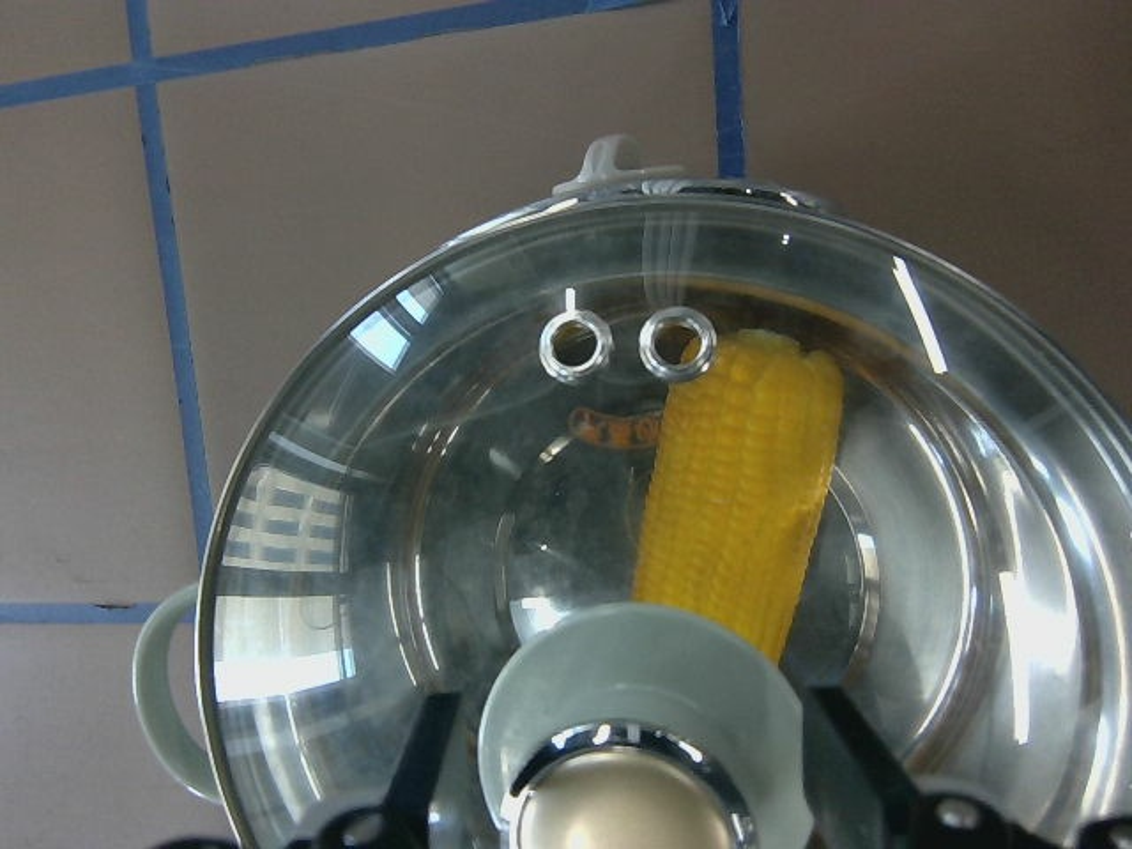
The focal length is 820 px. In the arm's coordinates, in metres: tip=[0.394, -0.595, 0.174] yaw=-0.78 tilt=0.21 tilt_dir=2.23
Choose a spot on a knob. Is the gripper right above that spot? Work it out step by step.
Knob: at (621, 816)
Spot straight below the gripper: (632, 726)
Error right in the picture ≈ 0.001 m
Error up in the picture ≈ -0.008 m
Picture right, in the arm's axes = (cos(yaw), sin(yaw)) = (cos(-0.78), sin(-0.78)) = (0.711, -0.703)
Picture up, in the arm's axes = (-sin(yaw), cos(yaw)) = (0.703, 0.711)
Move = error right × picture right + error up × picture up = 0.001 × (0.711, -0.703) + (-0.008) × (0.703, 0.711) = (-0.005, -0.006) m
Goal = tip + move = (0.394, -0.595) + (-0.005, -0.006) = (0.389, -0.601) m
Distance to move = √((-0.005)² + (-0.006)²) = 0.008 m
Lined up (within 0.02 m)? 0.008 < 0.02, so yes
